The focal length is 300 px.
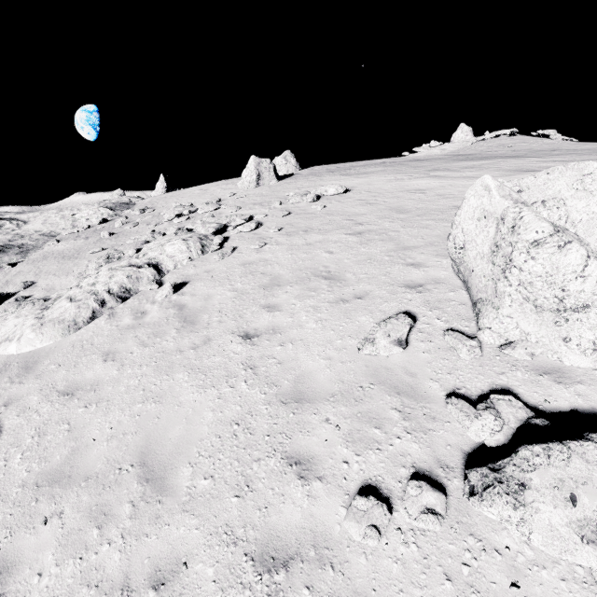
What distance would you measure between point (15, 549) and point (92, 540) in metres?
1.16

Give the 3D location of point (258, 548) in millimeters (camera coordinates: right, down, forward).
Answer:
(-483, 3050, 3635)

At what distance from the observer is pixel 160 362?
6.89 metres

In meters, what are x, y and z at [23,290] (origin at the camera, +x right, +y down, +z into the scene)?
(-11.54, -0.33, 12.54)

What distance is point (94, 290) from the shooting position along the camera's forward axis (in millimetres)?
9859

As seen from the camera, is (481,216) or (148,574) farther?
(481,216)

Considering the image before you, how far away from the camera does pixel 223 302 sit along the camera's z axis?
8.62m

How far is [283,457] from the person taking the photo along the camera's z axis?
14.8ft

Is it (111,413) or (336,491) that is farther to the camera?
(111,413)

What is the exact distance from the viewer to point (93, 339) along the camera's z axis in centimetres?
829

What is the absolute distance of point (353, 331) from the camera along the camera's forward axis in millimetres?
6527

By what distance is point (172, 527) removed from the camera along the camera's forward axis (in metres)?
4.01

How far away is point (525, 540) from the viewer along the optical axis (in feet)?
10.7

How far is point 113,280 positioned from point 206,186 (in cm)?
2578

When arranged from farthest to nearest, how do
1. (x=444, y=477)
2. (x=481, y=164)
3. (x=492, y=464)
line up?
(x=481, y=164)
(x=444, y=477)
(x=492, y=464)

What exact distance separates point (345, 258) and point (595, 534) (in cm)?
762

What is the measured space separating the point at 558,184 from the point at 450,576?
8.40 metres

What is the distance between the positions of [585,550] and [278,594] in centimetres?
310

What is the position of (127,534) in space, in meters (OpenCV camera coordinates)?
(-2.32, 3.19, 4.05)

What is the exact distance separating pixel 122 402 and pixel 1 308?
28.1 feet

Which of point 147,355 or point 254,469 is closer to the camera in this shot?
point 254,469

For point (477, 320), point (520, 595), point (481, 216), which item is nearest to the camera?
point (520, 595)

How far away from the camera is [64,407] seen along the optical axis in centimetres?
627
